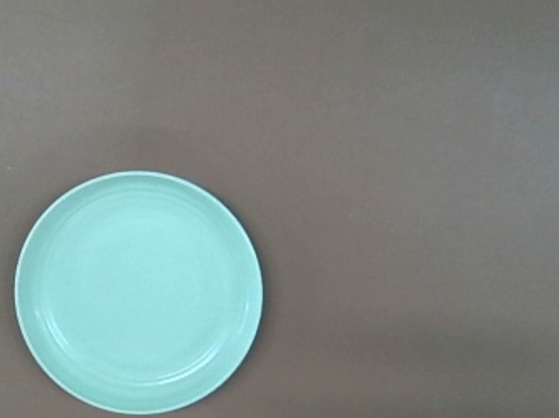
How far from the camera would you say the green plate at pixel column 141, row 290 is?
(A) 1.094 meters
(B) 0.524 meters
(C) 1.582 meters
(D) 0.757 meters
(B)

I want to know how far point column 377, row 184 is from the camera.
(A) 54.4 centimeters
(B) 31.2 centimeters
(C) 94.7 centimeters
(A)

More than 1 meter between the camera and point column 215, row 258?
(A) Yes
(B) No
(B)

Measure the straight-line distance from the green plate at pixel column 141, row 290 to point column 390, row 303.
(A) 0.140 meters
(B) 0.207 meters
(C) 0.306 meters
(B)

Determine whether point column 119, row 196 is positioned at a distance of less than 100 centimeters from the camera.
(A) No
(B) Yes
(B)

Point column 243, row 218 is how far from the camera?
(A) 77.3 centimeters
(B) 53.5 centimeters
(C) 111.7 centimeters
(B)

